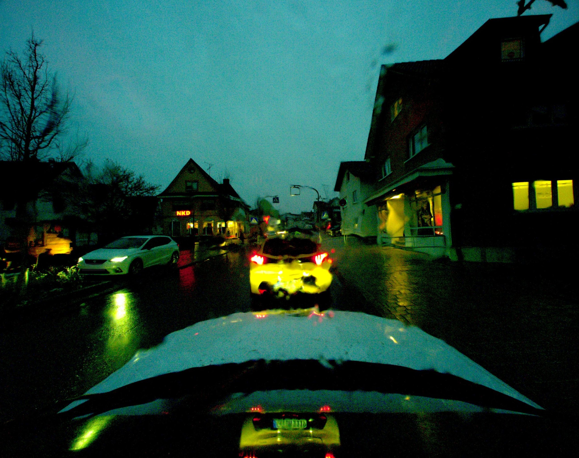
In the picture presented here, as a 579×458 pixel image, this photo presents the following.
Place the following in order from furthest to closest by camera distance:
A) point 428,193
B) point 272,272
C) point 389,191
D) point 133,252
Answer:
point 389,191
point 428,193
point 133,252
point 272,272

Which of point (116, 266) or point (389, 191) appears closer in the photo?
point (116, 266)

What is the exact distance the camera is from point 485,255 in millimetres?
8238

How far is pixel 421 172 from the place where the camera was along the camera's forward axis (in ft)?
27.3

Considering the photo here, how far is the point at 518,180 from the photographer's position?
833 cm

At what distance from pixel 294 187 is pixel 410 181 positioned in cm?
1401

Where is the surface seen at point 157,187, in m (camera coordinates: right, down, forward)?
(-9.75, -2.86, 15.53)

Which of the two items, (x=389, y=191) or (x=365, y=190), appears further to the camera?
(x=365, y=190)

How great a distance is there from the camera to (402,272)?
6649 millimetres

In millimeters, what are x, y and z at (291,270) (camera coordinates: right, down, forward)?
(-46, 857, 4353)

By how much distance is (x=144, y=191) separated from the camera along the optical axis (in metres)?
16.0

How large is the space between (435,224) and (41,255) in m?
16.6

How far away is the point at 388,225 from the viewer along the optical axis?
13.8m

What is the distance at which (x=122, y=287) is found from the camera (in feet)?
22.1

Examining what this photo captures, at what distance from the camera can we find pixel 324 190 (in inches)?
678

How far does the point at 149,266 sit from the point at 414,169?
11043 millimetres

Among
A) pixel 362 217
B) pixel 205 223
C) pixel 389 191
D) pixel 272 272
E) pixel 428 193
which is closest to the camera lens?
pixel 272 272

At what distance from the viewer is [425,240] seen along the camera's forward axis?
10.1 metres

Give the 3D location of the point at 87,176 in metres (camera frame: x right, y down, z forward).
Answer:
(-5.58, -1.38, 5.87)

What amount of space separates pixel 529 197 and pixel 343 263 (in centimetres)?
747

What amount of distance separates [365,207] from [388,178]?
22.6 feet

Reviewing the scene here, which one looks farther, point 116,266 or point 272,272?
point 116,266

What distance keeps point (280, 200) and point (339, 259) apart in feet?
64.6
